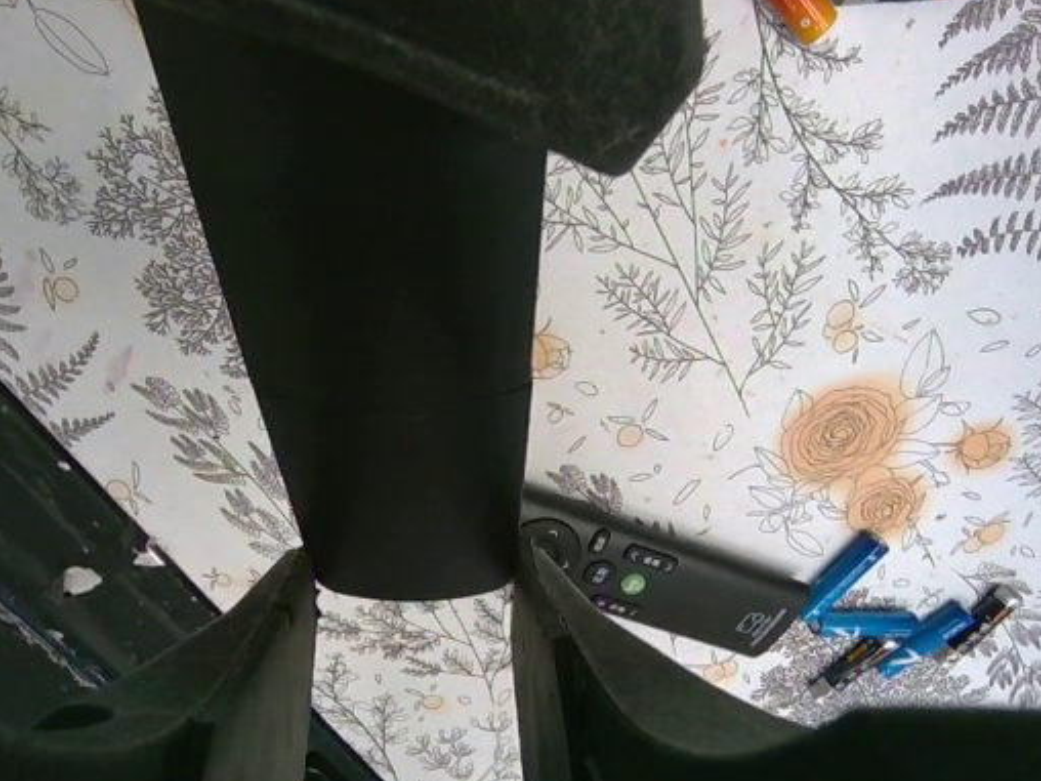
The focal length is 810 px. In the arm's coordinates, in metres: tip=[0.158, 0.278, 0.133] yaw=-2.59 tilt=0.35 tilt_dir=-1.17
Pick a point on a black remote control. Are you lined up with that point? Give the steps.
Black remote control: at (640, 574)
Where the gripper would land: (417, 563)
Error right in the picture ≈ 0.085 m
Error up in the picture ≈ -0.095 m
Picture right, in the arm's axes = (cos(yaw), sin(yaw)) = (cos(-2.59), sin(-2.59)) = (-0.852, -0.524)
Picture up, in the arm's axes = (-sin(yaw), cos(yaw)) = (0.524, -0.852)
Move = error right · picture right + error up · picture up = 0.085 · (-0.852, -0.524) + (-0.095) · (0.524, -0.852) = (-0.122, 0.036) m
New position = tip + move = (0.158, 0.278) + (-0.122, 0.036) = (0.036, 0.314) m
Distance to move = √((-0.122)² + 0.036²) = 0.127 m
Lined up (within 0.02 m)? 0.127 ≥ 0.02, so no
